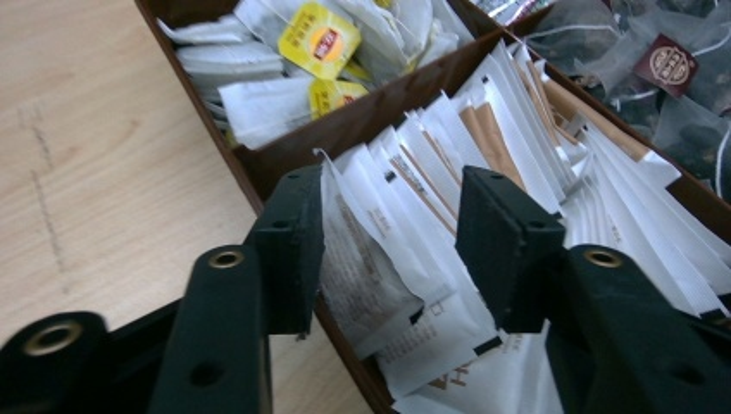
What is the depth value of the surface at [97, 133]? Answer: 7.9 inches
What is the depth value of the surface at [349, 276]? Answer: 5.5 inches
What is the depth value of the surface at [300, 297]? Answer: 3.2 inches
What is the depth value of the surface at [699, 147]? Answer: 5.3 inches
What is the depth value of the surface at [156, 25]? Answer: 6.1 inches
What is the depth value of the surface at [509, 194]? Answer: 3.5 inches
